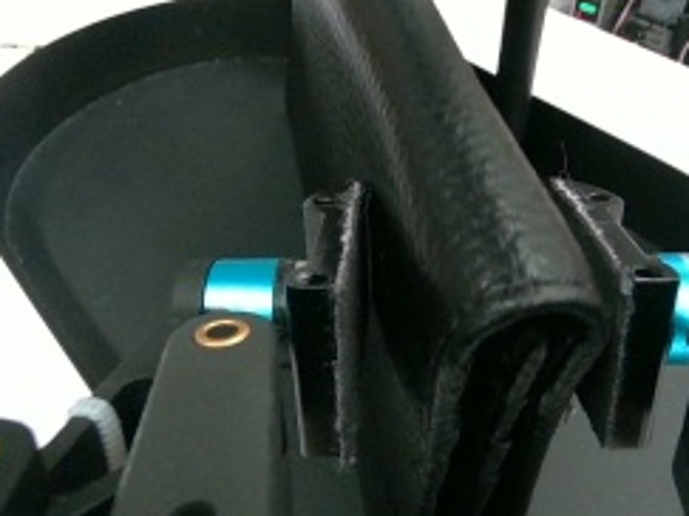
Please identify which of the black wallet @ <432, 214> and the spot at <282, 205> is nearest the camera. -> black wallet @ <432, 214>
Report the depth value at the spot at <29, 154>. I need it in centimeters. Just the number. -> 23.6
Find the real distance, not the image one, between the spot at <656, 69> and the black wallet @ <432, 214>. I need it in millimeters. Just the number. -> 282
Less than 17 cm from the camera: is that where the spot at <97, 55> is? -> No
